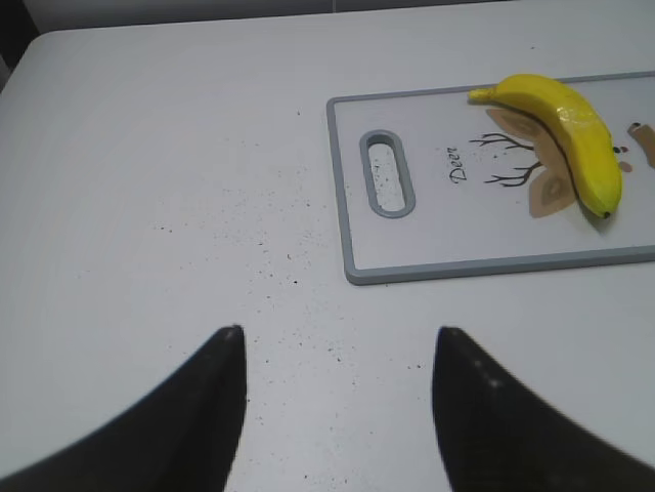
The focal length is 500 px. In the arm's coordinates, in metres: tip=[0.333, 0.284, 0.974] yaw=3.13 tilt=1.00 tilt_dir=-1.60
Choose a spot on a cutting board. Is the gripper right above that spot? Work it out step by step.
Cutting board: pixel (430, 247)
Where the gripper would land: below the picture
Error right in the picture: about 0.082 m
Error up in the picture: about 0.185 m
Picture right, in the arm's axes = (cos(yaw), sin(yaw)) = (cos(3.13), sin(3.13)) = (-1.000, 0.012)
Picture up, in the arm's axes = (-sin(yaw), cos(yaw)) = (-0.012, -1.000)
Move = error right * picture right + error up * picture up = 0.082 * (-1.000, 0.012) + 0.185 * (-0.012, -1.000) = (-0.084, -0.184) m
Target = tip + move = (0.333, 0.284) + (-0.084, -0.184) = (0.249, 0.100) m
Distance to move = sqrt((-0.084)^2 + (-0.184)^2) = 0.202 m
Lined up (within 0.02 m)? 0.202 >= 0.02, so no
